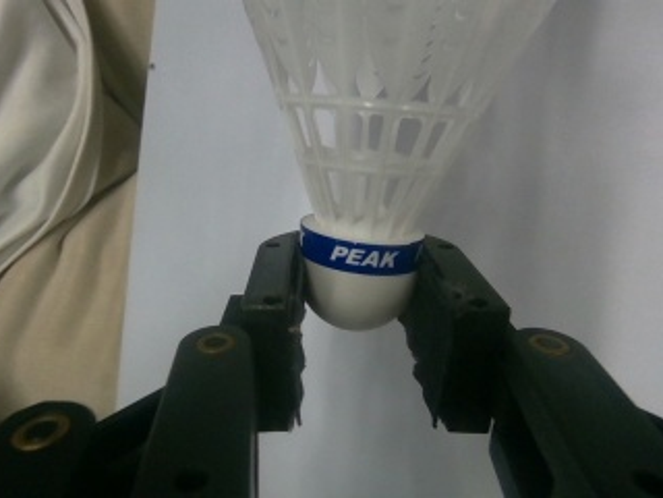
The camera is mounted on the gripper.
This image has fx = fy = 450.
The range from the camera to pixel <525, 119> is 7.1 in.
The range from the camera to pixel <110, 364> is 8.9 in.
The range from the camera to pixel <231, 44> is 6.9 in.
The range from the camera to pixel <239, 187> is 6.8 in.
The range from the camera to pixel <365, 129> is 2.5 in.
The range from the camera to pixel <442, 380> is 2.9 in.
